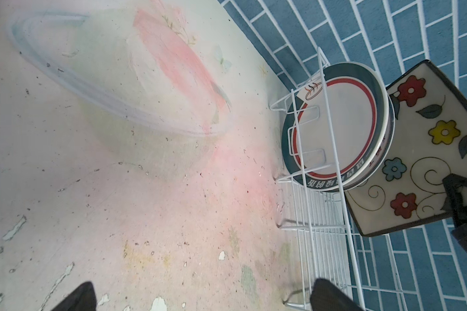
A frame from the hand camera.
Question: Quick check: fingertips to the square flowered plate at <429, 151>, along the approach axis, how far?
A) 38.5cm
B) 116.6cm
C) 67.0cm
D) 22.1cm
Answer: D

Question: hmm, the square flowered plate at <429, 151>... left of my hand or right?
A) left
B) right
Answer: B

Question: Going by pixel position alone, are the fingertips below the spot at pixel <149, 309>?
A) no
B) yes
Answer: A

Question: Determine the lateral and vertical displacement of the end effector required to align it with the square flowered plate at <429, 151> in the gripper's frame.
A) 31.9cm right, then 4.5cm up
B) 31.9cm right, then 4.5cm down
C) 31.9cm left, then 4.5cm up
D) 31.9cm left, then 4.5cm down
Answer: B

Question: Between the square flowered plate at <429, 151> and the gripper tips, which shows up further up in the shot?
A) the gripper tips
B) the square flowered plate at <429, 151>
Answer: B

